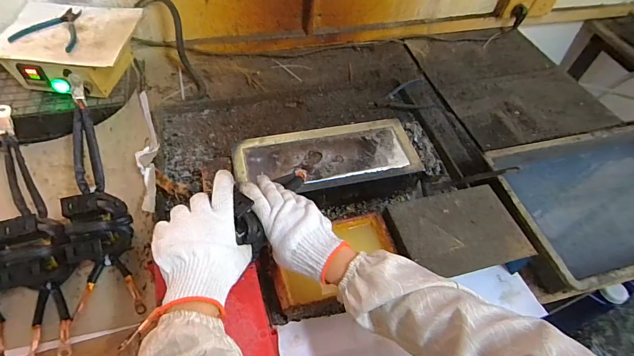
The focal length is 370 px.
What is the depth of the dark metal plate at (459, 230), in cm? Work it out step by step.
Opposite edges: (396, 246), (512, 217)
Actual size parallel to the image plane ≈ 19.5 cm
Size in pixels = sqrt((512 - 396)^2 + (246 - 217)^2) = 120 px
Depth = focal length * actual size / size in pixels = 370 * 19.5 / 120 = 60.1 cm
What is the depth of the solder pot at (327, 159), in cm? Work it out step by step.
Opposite edges: (233, 171), (413, 146)
Actual size parallel to the image plane ≈ 35.0 cm
Size in pixels = sqrt((413 - 233)^2 + (171 - 146)^2) = 182 px
Depth = focal length * actual size / size in pixels = 370 * 35.0 / 182 = 71.2 cm
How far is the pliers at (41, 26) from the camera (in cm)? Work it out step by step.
Opposite edges: (8, 37), (74, 48)
Actual size parallel to the image plane ≈ 13.9 cm
Size in pixels = sqrt((74 - 8)^2 + (48 - 37)^2) = 67 px
Depth = focal length * actual size / size in pixels = 370 * 13.9 / 67 = 76.8 cm
